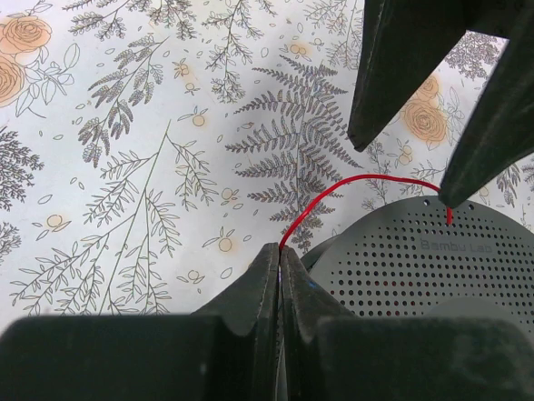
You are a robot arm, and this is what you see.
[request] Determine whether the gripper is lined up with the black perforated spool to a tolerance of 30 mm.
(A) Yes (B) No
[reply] B
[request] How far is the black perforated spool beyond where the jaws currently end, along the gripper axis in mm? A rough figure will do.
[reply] 10 mm
